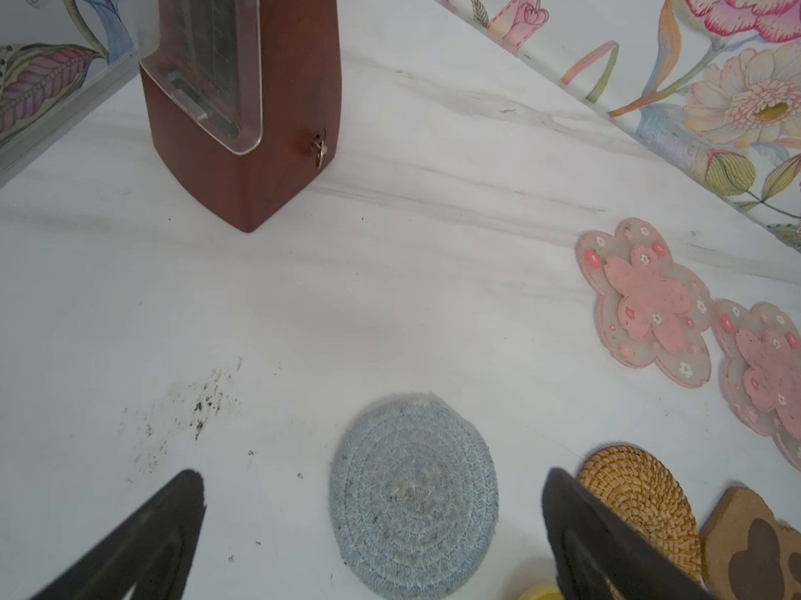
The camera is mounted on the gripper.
> What advance is still needed to bring the fingertips level with the grey woven coaster at (411, 477)?
A: 89 millimetres
B: 60 millimetres
A
> How much more must the gripper move forward for its fingers to be level with the tan rattan coaster at (631, 481)?
A: 209 millimetres
B: 108 millimetres
C: 56 millimetres
B
> So is the tan rattan coaster at (631, 481) left of the fingers, or right of them?
A: left
B: right
B
> So is the grey woven coaster at (411, 477) left of the fingers, or right of them?
A: right
B: left
A
